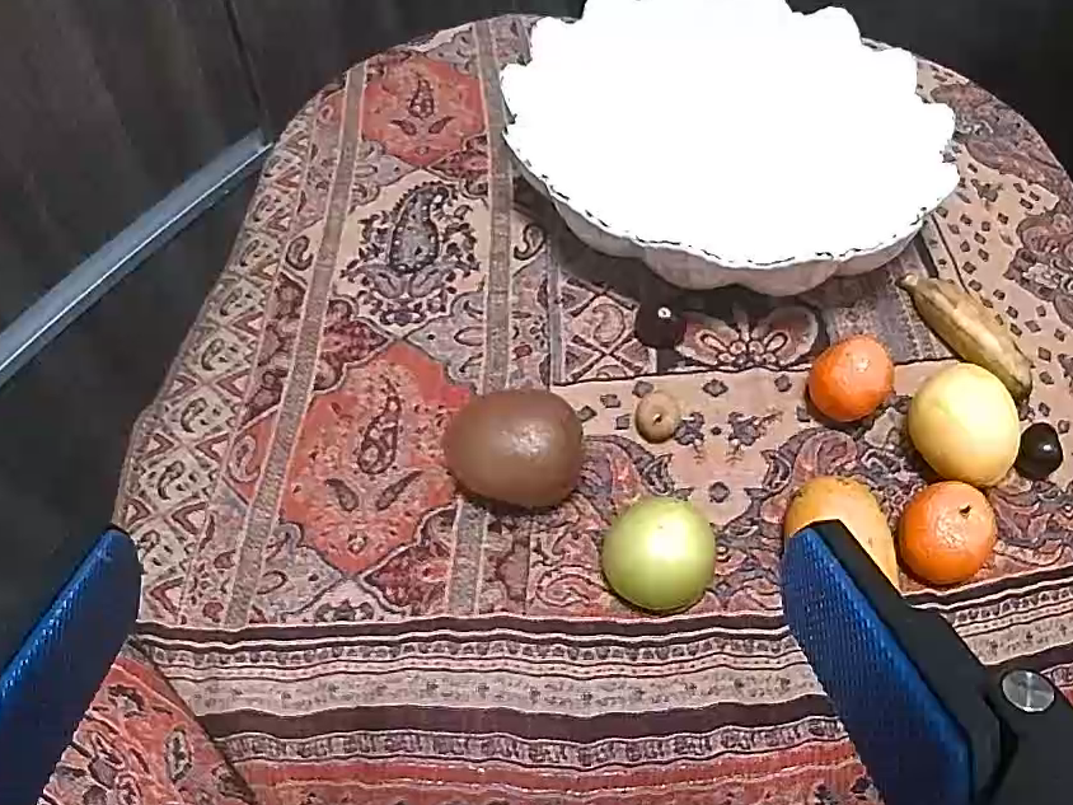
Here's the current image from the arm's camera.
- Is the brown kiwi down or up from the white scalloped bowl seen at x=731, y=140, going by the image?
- down
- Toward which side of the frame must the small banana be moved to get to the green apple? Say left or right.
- left
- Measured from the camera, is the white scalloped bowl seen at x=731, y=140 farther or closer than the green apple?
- farther
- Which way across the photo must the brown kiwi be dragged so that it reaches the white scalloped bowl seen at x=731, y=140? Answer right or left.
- right
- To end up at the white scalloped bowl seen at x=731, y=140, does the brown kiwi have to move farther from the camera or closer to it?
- farther
